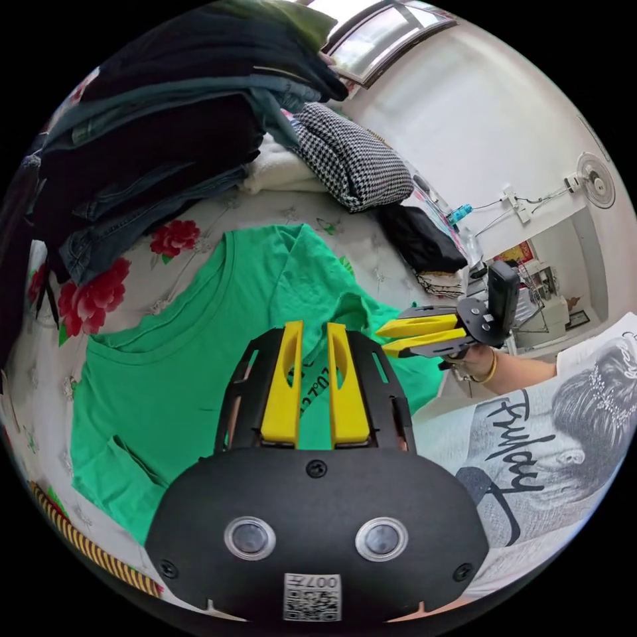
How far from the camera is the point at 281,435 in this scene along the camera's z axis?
61 millimetres

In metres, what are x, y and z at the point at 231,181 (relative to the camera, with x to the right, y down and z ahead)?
(-0.185, -0.300, 0.297)

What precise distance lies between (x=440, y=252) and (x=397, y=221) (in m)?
0.173

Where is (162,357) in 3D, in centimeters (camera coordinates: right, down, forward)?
(-21.9, 4.6, 20.1)

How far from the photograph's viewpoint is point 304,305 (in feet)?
1.099

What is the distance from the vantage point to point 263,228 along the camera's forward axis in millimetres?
322

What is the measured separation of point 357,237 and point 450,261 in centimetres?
35.1

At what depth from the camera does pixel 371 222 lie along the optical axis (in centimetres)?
56.1

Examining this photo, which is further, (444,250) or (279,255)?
(444,250)

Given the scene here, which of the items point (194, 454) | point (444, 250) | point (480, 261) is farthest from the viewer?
point (480, 261)

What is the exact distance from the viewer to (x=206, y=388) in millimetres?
222

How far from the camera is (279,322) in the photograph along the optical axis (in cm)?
30.3

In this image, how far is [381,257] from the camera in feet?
1.695

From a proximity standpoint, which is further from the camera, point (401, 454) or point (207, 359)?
point (207, 359)

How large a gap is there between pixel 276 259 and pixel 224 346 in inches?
7.25

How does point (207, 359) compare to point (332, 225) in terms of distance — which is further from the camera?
point (332, 225)

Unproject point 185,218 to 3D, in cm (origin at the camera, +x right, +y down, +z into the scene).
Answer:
(-26.5, -20.9, 27.4)

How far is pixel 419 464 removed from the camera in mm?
46

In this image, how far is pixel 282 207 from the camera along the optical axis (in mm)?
397

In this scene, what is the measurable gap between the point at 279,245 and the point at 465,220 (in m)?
2.193

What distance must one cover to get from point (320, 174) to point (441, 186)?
1.978 m

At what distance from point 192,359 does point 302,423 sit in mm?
187

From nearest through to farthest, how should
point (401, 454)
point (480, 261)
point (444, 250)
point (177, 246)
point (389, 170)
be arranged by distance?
point (401, 454)
point (177, 246)
point (389, 170)
point (444, 250)
point (480, 261)
